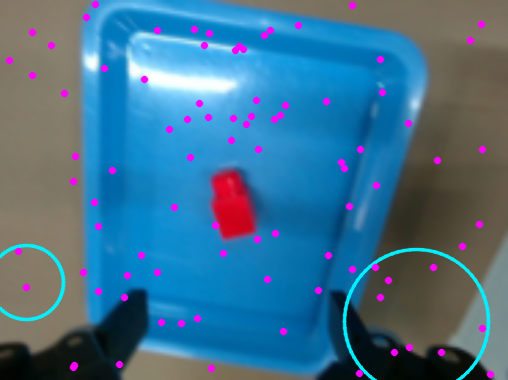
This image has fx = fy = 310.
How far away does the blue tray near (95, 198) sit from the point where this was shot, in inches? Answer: 10.5
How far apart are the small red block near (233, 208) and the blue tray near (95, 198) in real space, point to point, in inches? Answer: 4.7
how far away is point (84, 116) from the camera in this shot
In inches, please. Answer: 9.6
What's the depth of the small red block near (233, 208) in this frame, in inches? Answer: 10.3
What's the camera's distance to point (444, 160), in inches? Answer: 10.9
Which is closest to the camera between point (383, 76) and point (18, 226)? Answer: point (383, 76)
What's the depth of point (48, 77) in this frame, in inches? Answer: 10.4
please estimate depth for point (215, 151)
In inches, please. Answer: 11.0
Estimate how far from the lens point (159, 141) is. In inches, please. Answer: 11.0
